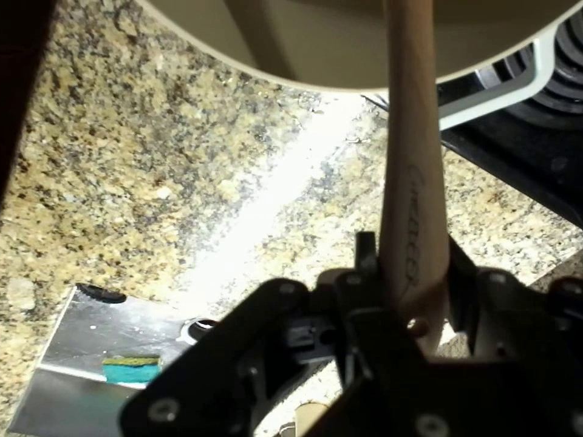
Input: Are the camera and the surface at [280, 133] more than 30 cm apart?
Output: yes
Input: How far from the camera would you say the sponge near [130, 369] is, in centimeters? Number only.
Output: 97.8
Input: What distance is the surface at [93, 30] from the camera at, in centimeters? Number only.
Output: 35.7
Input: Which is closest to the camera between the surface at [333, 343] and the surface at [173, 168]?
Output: surface at [333, 343]
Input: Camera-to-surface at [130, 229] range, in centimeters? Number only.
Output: 50.2
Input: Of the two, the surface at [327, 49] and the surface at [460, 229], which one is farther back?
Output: surface at [460, 229]
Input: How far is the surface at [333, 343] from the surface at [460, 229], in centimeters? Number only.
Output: 43.4
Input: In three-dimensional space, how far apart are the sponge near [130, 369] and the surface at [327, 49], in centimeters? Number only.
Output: 91.6
